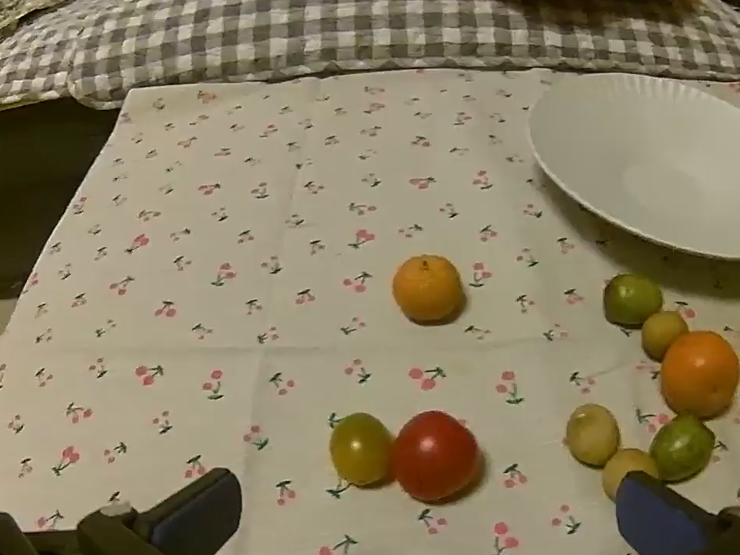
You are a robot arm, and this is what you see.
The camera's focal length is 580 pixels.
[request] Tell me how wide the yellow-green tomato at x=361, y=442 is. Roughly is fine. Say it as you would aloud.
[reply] Three centimetres
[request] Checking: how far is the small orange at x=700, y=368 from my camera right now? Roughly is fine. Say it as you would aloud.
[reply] Twenty-six centimetres
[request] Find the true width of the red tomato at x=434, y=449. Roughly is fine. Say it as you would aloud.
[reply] Four centimetres
